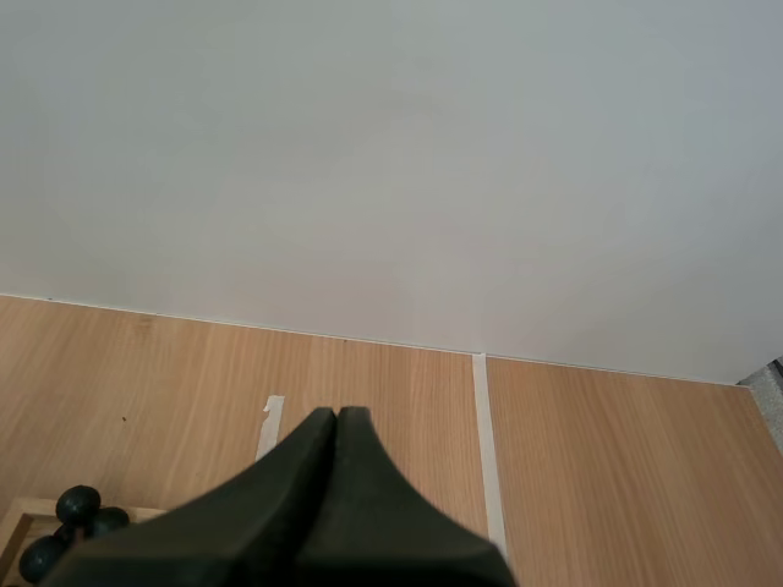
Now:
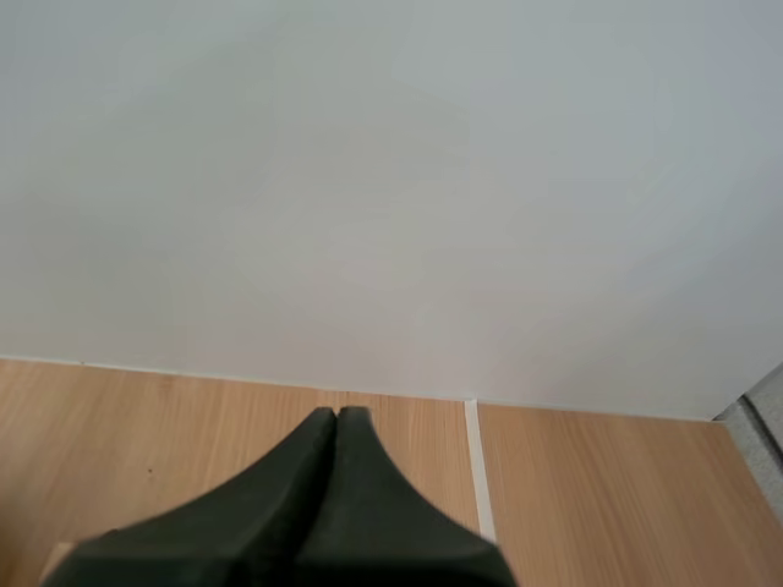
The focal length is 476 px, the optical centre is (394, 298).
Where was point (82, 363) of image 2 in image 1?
[50, 299]
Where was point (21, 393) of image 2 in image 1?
out of view
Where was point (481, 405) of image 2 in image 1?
[490, 359]
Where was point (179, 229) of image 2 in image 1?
[146, 141]
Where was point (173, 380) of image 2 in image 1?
[151, 321]
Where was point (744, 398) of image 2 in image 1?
[775, 363]
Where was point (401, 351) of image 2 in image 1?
[406, 297]
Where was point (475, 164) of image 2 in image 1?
[510, 67]
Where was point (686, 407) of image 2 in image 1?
[712, 370]
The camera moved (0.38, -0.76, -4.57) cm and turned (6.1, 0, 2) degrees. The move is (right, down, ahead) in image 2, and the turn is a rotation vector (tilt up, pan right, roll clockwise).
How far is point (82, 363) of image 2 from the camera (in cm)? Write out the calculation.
In image 1: (50, 299)
Lens distortion: small
With the camera's turn undone = (50, 299) rotated by (-6.1, 0, -2) degrees = (49, 362)
Disparity in x = 49 - 82 = -33 px
Pixels from centre = 49 - 394 = -345 px
Depth = (focal length * move right - pixels from centre * move ahead) / disparity = (476 * 0.38 - (-345) * (-4.57)) / (-33) = (180.88 - 1576.65) / (-33) = -1395.77 / (-33) = 42.3 cm
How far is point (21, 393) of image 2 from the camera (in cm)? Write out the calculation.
In image 1: out of view, so can't triangulate
Estimated depth: about 38.9 cm
